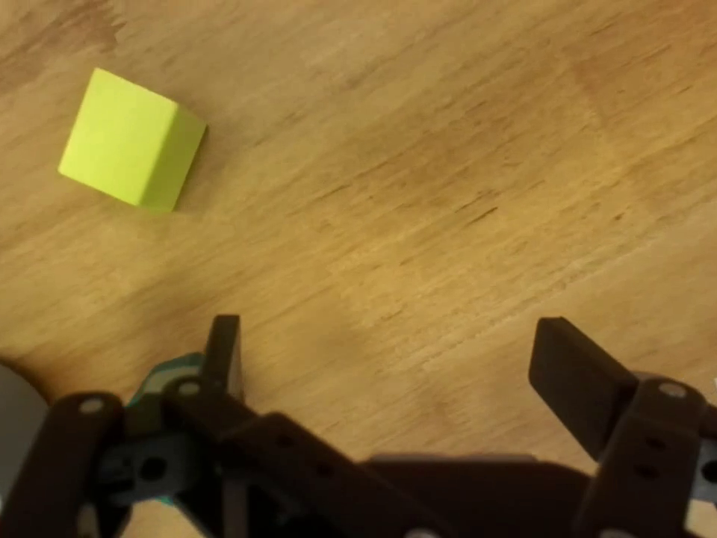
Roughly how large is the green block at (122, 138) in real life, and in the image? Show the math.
Physical span ≈ 3.9 cm
Edge pixels: (75, 120), (190, 166)
Apparent span = √((190 − 75)² + (166 − 120)²) = 124 px
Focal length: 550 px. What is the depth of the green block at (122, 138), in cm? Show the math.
Distance = focal length × physical span ÷ apparent span = 550 × 3.9 ÷ 124 = 17.3 cm
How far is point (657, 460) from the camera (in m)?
0.09
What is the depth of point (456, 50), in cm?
18.9
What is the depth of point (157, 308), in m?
0.20
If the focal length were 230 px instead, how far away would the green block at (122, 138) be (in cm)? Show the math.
Distance = focal length × physical span ÷ apparent span = 230 × 3.9 ÷ 124 = 7.2 cm
